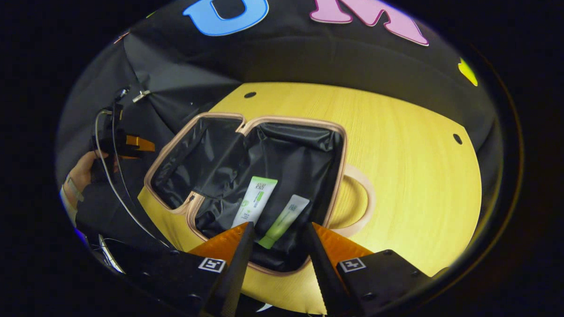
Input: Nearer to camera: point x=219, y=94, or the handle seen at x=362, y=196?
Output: the handle seen at x=362, y=196
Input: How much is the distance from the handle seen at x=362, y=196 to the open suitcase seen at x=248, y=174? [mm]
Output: 241 mm
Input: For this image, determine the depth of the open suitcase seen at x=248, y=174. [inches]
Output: 12.4 in
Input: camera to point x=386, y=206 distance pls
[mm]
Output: 235 mm
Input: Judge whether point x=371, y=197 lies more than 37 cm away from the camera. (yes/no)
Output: no
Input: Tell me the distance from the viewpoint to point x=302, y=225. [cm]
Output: 22.5 cm
